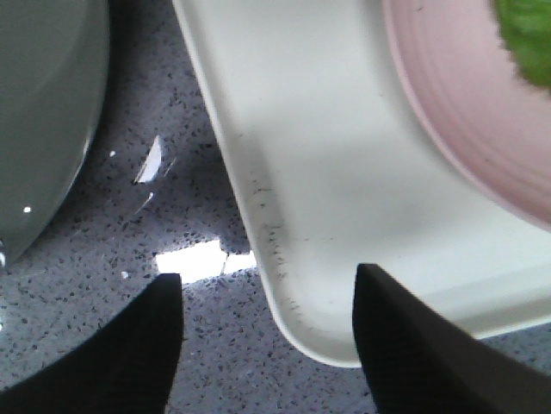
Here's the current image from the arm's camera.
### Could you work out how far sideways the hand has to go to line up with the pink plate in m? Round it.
right 0.09

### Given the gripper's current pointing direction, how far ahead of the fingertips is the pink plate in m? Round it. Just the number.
0.07

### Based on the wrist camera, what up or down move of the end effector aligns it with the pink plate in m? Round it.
up 0.03

